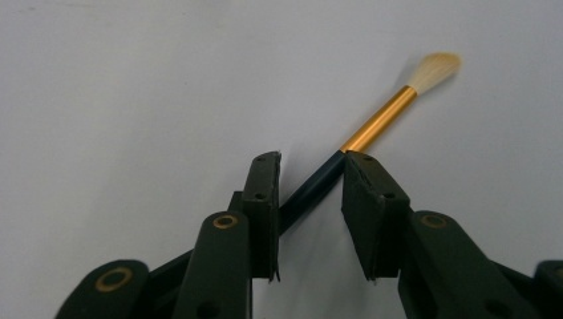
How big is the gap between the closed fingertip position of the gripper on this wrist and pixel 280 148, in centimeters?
1.7

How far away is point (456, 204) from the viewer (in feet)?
0.34

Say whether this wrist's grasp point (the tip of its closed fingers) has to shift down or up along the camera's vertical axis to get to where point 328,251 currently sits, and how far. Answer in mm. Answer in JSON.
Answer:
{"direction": "down", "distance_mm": 28}

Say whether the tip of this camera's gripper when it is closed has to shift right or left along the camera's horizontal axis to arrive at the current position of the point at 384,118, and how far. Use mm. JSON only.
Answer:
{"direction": "right", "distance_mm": 29}

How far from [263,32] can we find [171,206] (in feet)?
0.29

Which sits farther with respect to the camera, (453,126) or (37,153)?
(37,153)

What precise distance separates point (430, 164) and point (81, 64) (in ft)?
0.58

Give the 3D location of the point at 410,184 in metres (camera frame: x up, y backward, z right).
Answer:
(-0.009, -0.107, 0.049)

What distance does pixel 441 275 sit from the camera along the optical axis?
0.05 meters

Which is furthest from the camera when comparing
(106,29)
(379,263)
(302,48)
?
(106,29)

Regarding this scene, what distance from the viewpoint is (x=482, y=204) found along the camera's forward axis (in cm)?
10.1

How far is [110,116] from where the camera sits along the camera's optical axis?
14.1 cm

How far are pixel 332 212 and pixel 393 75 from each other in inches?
2.39

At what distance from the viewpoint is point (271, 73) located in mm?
128

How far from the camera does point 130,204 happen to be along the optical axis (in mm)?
129

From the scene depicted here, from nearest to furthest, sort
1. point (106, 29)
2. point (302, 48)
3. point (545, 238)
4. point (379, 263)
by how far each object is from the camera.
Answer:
point (379, 263) < point (545, 238) < point (302, 48) < point (106, 29)

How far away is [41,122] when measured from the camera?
14.9 cm

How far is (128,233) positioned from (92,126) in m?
0.06

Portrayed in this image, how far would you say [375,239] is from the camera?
72 mm

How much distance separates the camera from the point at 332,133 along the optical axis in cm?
11.7

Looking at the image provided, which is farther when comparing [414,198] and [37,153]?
[37,153]

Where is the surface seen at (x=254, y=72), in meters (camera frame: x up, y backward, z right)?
(0.039, -0.129, -0.012)

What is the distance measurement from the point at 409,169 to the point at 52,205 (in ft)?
0.53

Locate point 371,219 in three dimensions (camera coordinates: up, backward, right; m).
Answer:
(-0.016, -0.074, 0.023)

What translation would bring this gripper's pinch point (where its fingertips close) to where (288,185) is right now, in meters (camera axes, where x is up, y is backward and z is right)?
(-0.004, -0.004, -0.007)

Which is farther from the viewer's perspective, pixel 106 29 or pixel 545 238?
pixel 106 29

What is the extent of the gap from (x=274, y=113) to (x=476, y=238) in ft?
0.29
